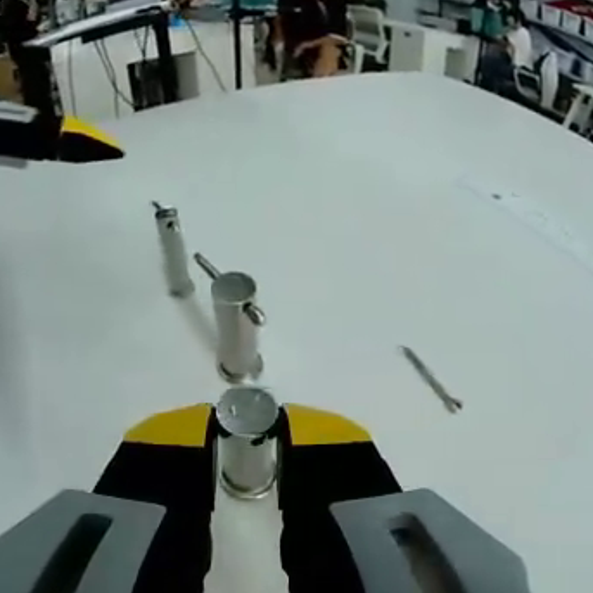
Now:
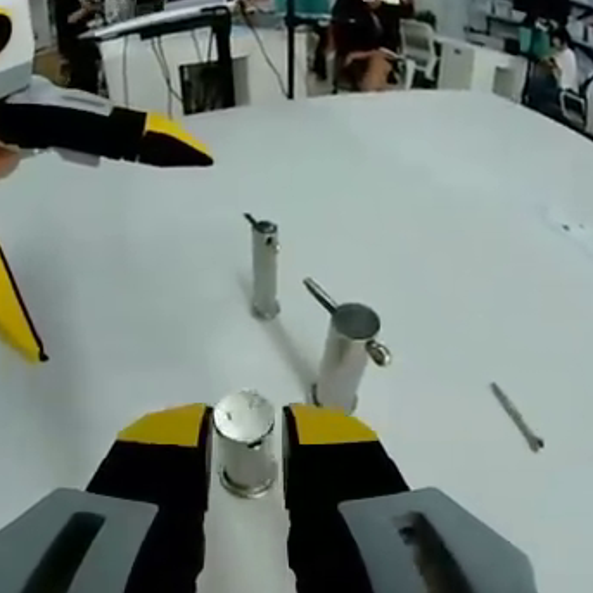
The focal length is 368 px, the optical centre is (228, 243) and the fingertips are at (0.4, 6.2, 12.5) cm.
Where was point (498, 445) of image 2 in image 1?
[409, 405]
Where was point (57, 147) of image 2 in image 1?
out of view
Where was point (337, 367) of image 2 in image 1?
[236, 335]
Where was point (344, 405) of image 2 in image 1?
[249, 370]
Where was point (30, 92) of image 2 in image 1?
out of view
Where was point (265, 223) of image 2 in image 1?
[168, 209]
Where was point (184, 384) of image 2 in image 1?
[113, 365]
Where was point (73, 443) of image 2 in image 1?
[22, 422]
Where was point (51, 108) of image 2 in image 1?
out of view
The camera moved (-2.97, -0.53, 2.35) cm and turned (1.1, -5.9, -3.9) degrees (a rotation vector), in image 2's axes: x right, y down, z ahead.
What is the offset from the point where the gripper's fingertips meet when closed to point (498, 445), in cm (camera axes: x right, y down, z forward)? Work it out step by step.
Match in image 1: (409, 405)
Lens distortion: too large to triangulate
Depth by eye ≈ 12.9 cm
Right of the camera ≈ 13.9 cm
Down from the camera ≈ 10.4 cm
Offset = (right, down, depth) - fingertips = (13.9, 10.4, 12.9) - (0.4, 6.2, 12.5) = (13.5, 4.2, 0.4) cm
Between the fingers? no
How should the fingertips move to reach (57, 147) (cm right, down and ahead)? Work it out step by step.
Match in image 1: out of view, so can't triangulate
Depth by eye ≈ 19.5 cm
Right of the camera ≈ -10.1 cm
Down from the camera ≈ -5.7 cm
Offset = (right, down, depth) - fingertips = (-10.1, -5.7, 19.5) - (0.4, 6.2, 12.5) = (-10.5, -11.9, 7.0) cm
Between the fingers? no
